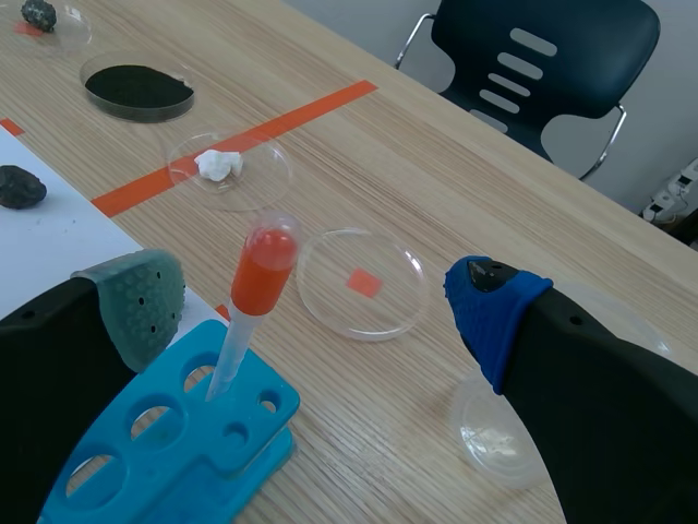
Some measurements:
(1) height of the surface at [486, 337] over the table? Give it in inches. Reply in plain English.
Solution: It's 5.8 inches up.
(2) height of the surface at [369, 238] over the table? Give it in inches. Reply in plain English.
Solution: Its height is 0.0 inches.
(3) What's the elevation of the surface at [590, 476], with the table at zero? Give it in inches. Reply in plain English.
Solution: It's 6.1 inches up.
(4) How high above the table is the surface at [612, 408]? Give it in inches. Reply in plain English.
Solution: It's 6.7 inches up.
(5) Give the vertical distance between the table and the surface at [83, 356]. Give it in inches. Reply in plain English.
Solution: Its height is 5.2 inches.
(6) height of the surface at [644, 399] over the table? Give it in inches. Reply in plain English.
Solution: It's 7.0 inches up.
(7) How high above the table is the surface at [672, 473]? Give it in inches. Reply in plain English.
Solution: It's 6.8 inches up.
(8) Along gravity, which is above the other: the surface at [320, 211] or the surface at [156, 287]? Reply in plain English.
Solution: It's the surface at [156, 287].
